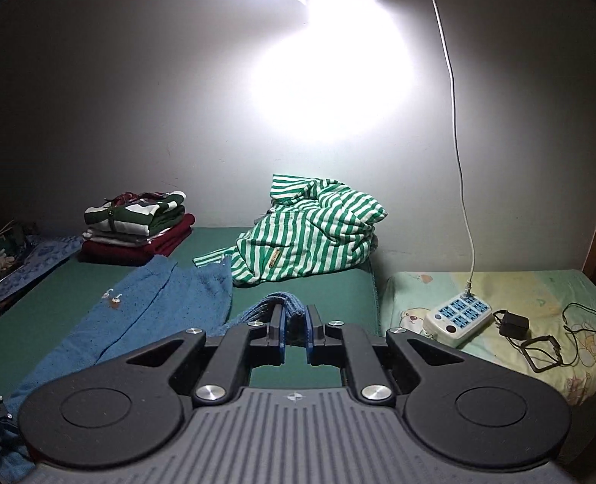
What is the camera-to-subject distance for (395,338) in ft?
0.259

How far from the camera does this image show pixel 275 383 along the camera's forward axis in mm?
309

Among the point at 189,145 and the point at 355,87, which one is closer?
the point at 355,87

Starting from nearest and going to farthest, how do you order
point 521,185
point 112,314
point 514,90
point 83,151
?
1. point 112,314
2. point 514,90
3. point 521,185
4. point 83,151

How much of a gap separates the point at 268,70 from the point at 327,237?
415mm

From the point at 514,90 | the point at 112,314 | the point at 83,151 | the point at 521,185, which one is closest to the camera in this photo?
the point at 112,314

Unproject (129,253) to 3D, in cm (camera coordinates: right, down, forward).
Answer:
(-38.8, 2.6, 56.4)

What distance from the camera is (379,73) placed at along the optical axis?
1.778 ft

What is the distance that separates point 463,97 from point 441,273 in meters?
0.470

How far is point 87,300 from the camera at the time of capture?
446mm

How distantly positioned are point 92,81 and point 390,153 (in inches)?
36.12

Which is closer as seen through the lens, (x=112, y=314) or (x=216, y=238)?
(x=112, y=314)

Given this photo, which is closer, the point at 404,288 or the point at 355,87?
the point at 355,87

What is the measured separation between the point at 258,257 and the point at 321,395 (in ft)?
1.578

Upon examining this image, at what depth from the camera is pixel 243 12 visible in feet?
1.658

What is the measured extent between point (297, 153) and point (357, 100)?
0.193 meters

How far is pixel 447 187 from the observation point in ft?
2.081

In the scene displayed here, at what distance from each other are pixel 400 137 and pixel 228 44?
0.477 metres

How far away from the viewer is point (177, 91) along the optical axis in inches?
24.15

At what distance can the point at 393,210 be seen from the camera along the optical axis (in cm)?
68.0

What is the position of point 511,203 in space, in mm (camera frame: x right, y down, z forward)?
(598, -107, 618)

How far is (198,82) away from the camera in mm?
600

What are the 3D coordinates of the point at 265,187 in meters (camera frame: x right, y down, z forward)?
(-0.082, -0.139, 0.703)
